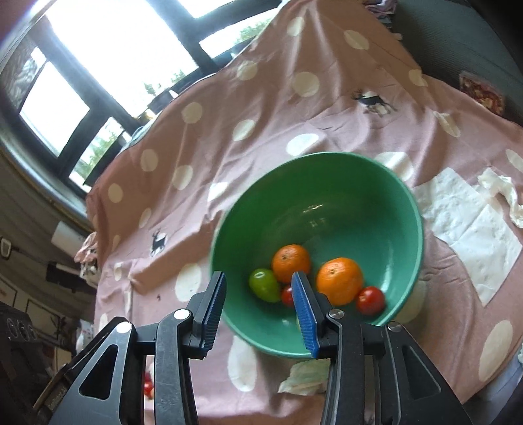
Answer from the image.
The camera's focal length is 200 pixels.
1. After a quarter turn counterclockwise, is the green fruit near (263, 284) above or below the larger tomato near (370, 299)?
below
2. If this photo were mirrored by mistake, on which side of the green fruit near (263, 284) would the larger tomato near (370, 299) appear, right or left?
left
